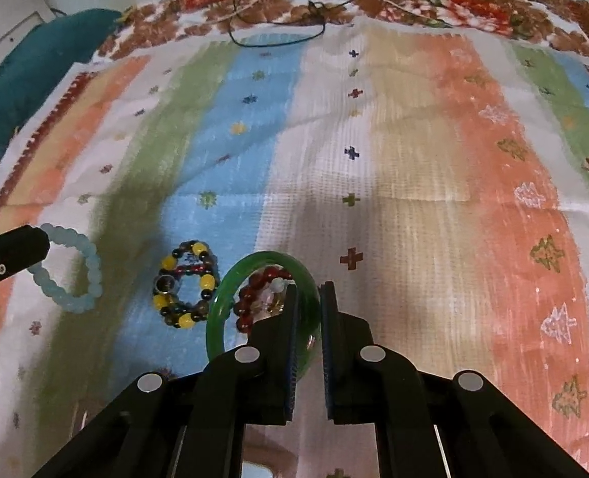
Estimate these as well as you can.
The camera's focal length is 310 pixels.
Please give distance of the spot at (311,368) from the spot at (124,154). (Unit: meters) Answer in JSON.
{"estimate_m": 0.359}
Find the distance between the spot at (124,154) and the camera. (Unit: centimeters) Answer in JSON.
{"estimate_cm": 37.3}
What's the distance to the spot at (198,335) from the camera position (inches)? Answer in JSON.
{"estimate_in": 9.3}
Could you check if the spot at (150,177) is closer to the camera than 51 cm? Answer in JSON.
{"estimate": true}
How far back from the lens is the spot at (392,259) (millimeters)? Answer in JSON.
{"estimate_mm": 242}
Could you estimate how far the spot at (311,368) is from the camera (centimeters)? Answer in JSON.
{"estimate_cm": 21.0}
